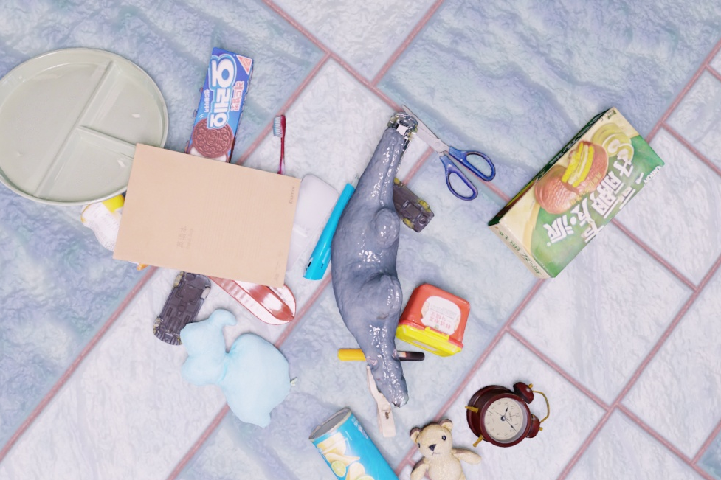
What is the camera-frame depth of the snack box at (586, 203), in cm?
96.4
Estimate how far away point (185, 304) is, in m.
0.895
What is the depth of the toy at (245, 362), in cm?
90.9
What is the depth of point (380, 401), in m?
0.923
